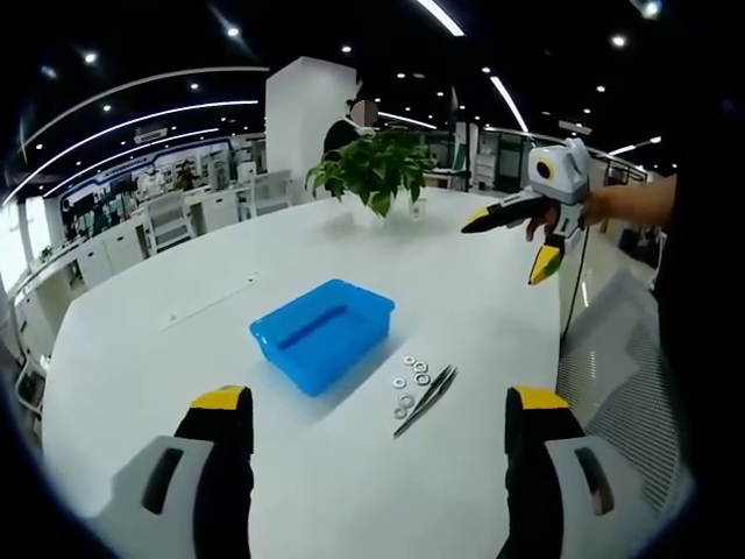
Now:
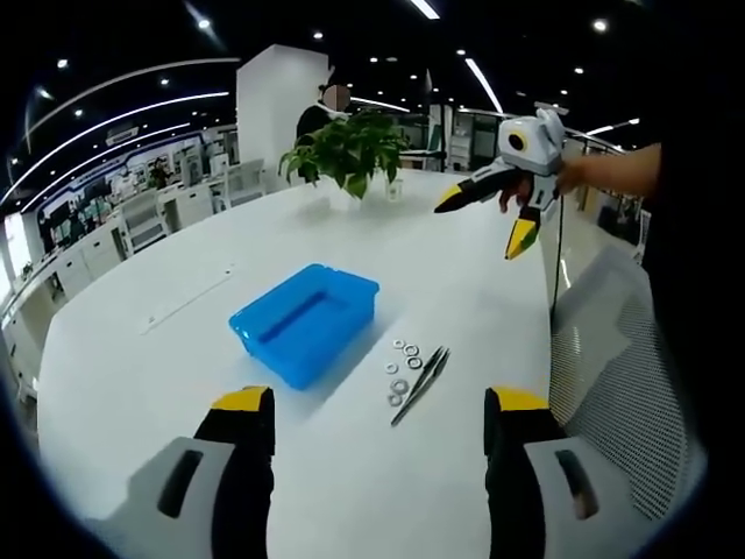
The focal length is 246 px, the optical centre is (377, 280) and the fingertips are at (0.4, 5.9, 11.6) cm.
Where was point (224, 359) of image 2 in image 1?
[240, 362]
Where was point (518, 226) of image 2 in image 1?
[543, 252]
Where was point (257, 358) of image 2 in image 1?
[274, 363]
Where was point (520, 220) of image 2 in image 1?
[545, 247]
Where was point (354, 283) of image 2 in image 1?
[372, 300]
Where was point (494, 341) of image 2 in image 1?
[503, 363]
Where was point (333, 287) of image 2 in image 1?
[352, 302]
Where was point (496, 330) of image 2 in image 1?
[507, 352]
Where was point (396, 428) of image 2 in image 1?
[399, 439]
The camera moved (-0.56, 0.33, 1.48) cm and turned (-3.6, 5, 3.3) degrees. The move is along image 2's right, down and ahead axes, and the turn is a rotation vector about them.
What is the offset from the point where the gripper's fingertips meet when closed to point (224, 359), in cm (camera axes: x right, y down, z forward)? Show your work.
Match in image 1: (240, 362)
Lens distortion: too large to triangulate
Depth ≈ 26.9 cm
Right of the camera ≈ -20.4 cm
Down from the camera ≈ 10.5 cm
From the fingertips = (right, down, depth) − fingertips = (-20.4, 10.5, 26.9) − (0.4, 5.9, 11.6) = (-20.8, 4.6, 15.3) cm
Is that point where the fingertips would close? no
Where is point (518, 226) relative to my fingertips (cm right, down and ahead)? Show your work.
Match in image 1: (543, 252)
Lens distortion: too large to triangulate
Depth ≈ 26.7 cm
Right of the camera ≈ 17.7 cm
Down from the camera ≈ -6.7 cm
From the fingertips = (right, down, depth) − fingertips = (17.7, -6.7, 26.7) − (0.4, 5.9, 11.6) = (17.3, -12.6, 15.1) cm
Is that point where the fingertips would close? no
